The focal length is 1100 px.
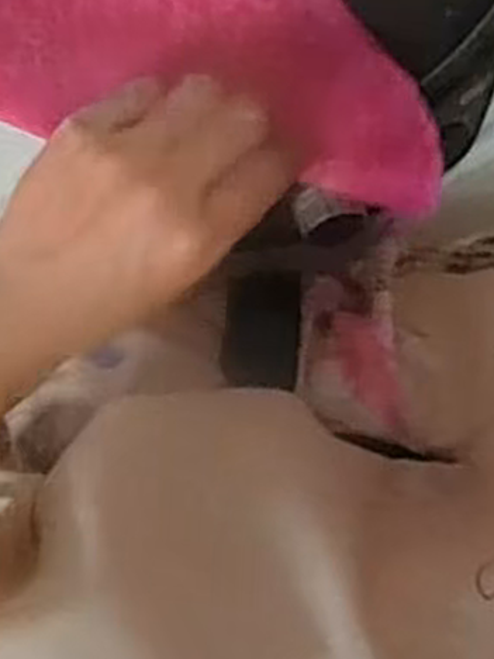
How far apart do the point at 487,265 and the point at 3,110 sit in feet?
0.72

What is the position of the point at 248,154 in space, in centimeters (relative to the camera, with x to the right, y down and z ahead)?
(0.0, -6.0, 37.6)

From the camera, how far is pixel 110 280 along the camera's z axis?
0.37 m

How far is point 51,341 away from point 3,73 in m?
0.12

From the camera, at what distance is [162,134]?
370 mm

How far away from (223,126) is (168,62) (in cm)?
10.0

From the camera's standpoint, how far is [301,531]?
0.28m

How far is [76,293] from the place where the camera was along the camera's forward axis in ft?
1.23

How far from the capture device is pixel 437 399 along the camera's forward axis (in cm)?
45.6

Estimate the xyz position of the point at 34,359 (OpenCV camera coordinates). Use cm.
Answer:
(-7.4, 1.1, 38.1)

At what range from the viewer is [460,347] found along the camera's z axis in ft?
1.53

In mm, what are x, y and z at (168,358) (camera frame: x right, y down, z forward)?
(-32, 11, 437)

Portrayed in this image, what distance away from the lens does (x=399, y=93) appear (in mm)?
437

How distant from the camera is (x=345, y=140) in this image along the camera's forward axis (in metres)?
0.43

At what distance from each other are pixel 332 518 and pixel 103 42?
0.804 ft

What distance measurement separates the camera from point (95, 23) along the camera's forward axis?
0.45m
